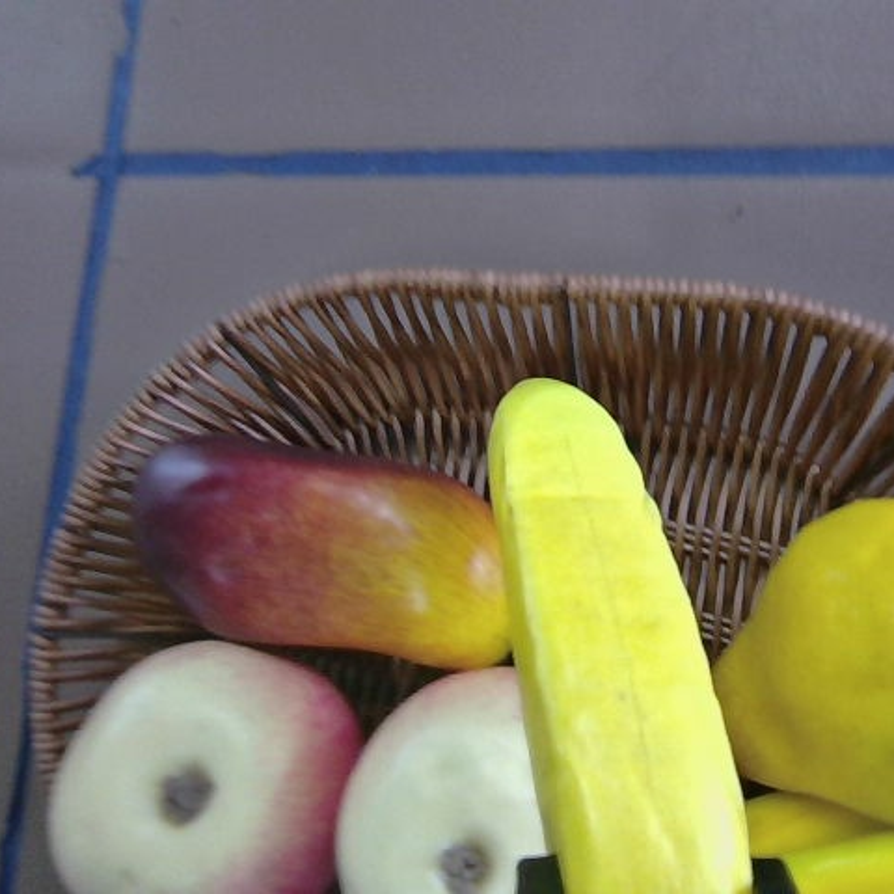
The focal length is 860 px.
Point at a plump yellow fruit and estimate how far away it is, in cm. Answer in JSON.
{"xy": [636, 777], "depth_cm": 11.3}
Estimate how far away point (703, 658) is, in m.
0.128
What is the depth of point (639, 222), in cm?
28.8
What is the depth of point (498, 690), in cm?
22.0
